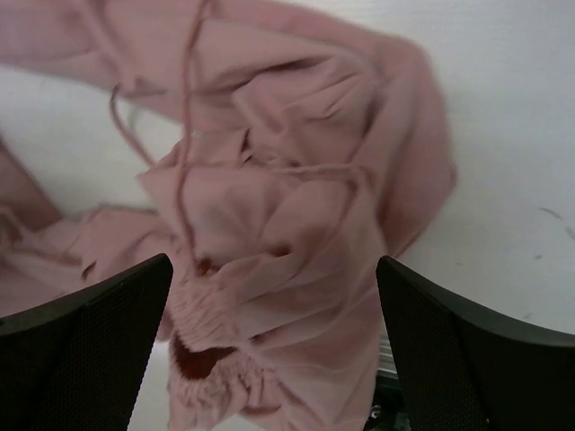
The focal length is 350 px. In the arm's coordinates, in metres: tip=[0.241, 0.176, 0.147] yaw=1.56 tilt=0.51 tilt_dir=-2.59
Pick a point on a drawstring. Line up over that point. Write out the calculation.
Drawstring: at (185, 136)
Going straight down, the gripper lands at: (308, 202)
Offset right in the image: about -0.107 m
Offset up in the image: about 0.021 m
Image right, in the arm's axes = (cos(yaw), sin(yaw)) = (cos(1.56), sin(1.56)) = (0.011, 1.000)
Image up, in the arm's axes = (-sin(yaw), cos(yaw)) = (-1.000, 0.011)
Move = offset right * image right + offset up * image up = -0.107 * (0.011, 1.000) + 0.021 * (-1.000, 0.011) = (-0.022, -0.107) m
Goal = tip + move = (0.241, 0.176) + (-0.022, -0.107) = (0.219, 0.069) m
Length of the move = sqrt((-0.022)^2 + (-0.107)^2) = 0.109 m
Lined up to begin with (within 0.02 m)? 0.109 >= 0.02, so no
